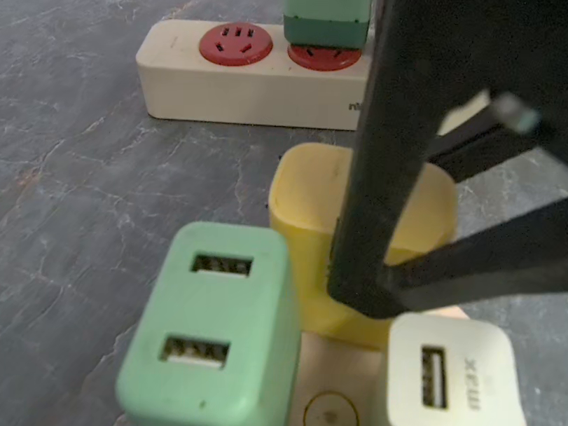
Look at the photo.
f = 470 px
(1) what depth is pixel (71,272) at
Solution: About 19.0 cm.
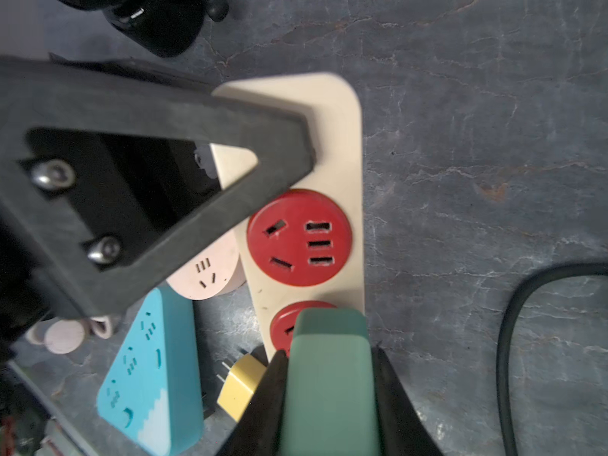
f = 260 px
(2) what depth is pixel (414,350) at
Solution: About 19.3 cm.
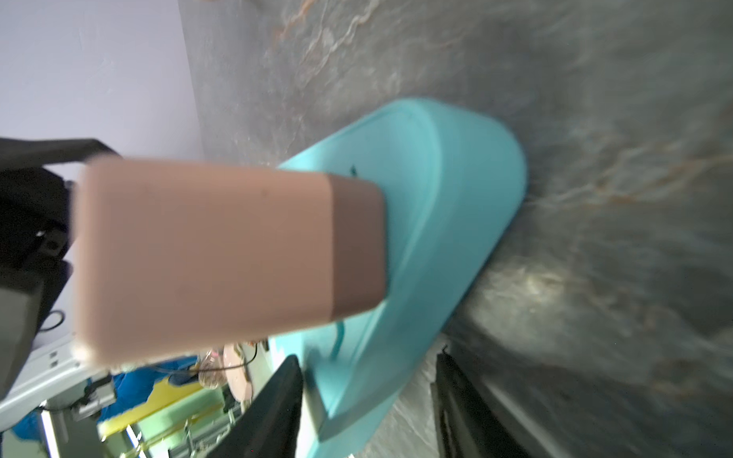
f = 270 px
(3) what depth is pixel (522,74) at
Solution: About 6.2 cm.
